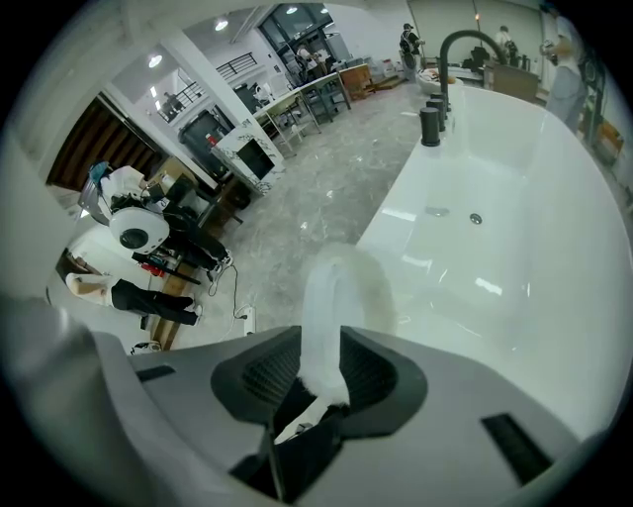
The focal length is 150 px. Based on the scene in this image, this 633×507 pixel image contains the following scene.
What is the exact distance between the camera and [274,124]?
155.7 centimetres

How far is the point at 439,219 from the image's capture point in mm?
194

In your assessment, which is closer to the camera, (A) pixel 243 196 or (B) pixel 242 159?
(B) pixel 242 159

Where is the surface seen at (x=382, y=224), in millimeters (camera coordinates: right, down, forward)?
(102, -51, 234)

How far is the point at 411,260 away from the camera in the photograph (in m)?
0.19

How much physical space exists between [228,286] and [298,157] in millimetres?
1820

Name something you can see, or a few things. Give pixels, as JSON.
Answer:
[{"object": "white bathtub", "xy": [495, 248]}]

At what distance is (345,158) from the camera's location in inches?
53.32

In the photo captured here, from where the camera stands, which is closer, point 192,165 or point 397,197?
point 397,197

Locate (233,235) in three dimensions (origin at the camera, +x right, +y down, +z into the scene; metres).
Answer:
(-1.030, -0.237, 1.635)

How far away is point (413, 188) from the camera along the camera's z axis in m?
0.24

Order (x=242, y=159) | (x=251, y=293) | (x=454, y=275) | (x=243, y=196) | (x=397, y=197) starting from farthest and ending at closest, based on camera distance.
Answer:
(x=243, y=196) > (x=242, y=159) > (x=251, y=293) > (x=397, y=197) > (x=454, y=275)

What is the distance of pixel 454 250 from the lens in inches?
6.53

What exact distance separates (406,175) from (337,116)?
308.2cm

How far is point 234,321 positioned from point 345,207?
4.008 ft

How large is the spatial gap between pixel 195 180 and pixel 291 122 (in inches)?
67.60

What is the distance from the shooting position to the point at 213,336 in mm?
1073

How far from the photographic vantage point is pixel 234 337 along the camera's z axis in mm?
964
